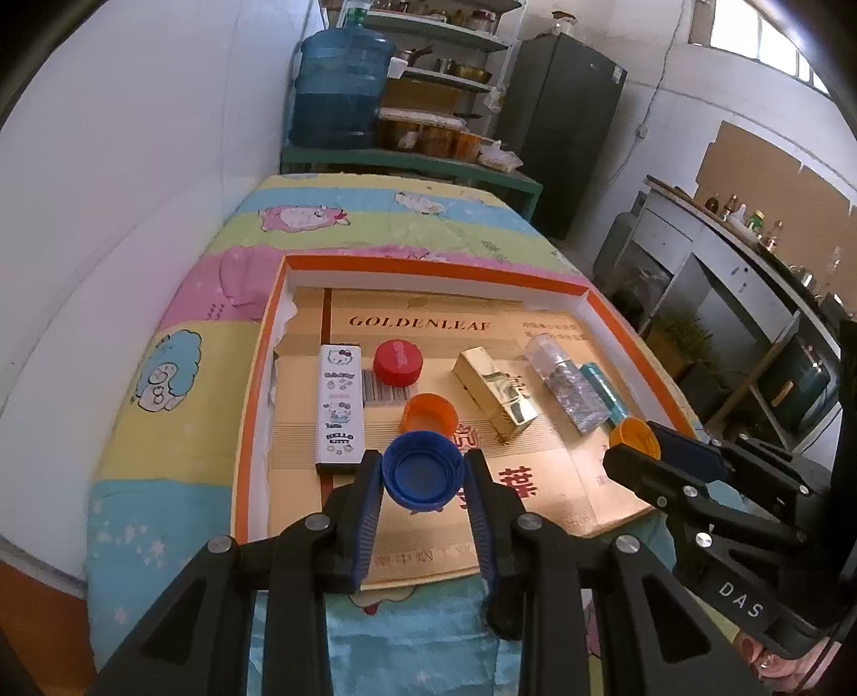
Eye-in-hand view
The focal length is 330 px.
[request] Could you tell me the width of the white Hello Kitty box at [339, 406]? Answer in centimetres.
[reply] It measures about 2.5 cm.
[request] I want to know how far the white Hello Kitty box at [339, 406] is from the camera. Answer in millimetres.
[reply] The camera is 167 mm from the white Hello Kitty box at [339, 406].
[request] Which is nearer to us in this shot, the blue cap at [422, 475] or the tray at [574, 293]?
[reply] The blue cap is in front.
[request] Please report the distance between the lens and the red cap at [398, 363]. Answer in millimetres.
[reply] The red cap at [398, 363] sits about 194 mm away.
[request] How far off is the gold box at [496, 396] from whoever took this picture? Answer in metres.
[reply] 0.188 m from the camera.
